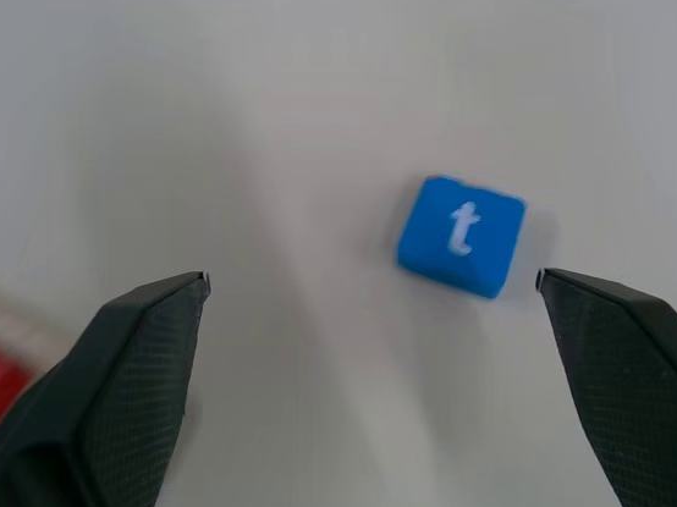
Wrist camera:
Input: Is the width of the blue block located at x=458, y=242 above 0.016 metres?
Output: yep
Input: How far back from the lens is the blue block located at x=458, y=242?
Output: 139 millimetres or so.
